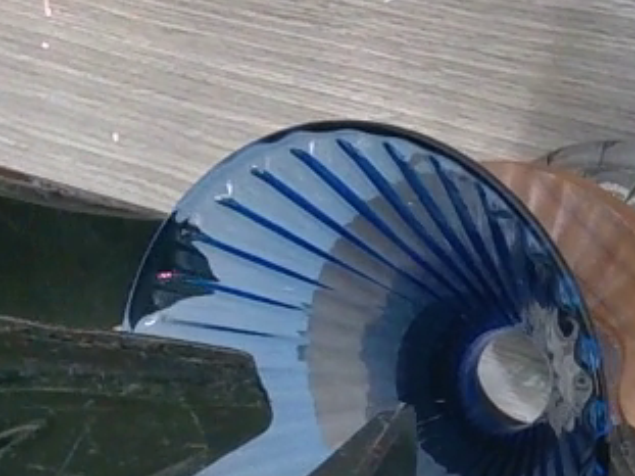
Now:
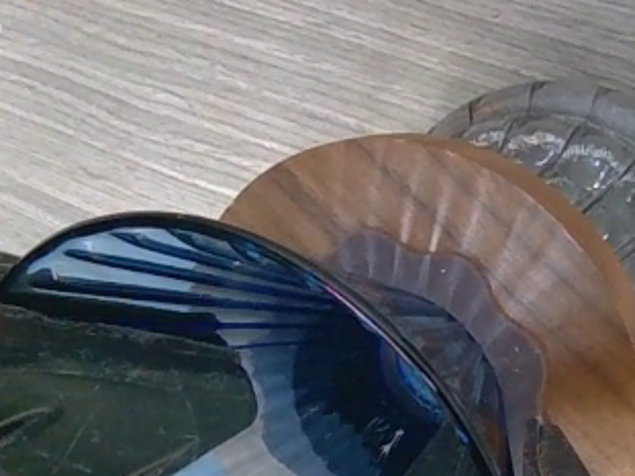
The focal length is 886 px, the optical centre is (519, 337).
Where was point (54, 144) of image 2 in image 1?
hidden
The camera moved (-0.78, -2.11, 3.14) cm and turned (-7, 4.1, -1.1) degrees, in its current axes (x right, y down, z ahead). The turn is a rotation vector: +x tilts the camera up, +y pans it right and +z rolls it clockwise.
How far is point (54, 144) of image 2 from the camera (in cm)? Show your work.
Match in image 1: hidden, so can't triangulate
Estimated depth ≈ 31.0 cm
